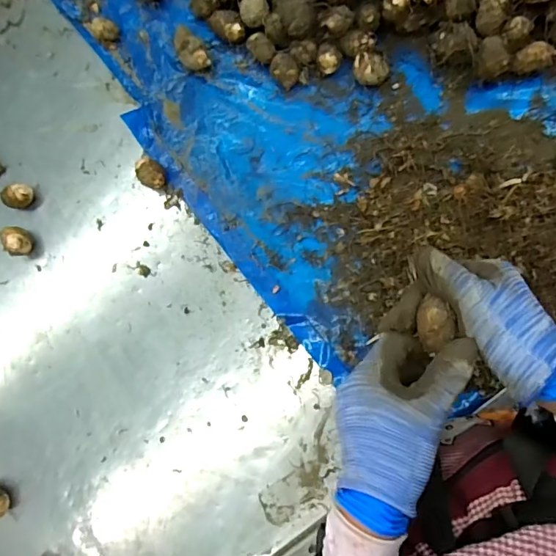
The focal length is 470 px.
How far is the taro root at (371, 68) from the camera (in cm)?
57.7
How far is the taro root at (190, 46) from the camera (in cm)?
61.2
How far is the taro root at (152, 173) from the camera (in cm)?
61.0
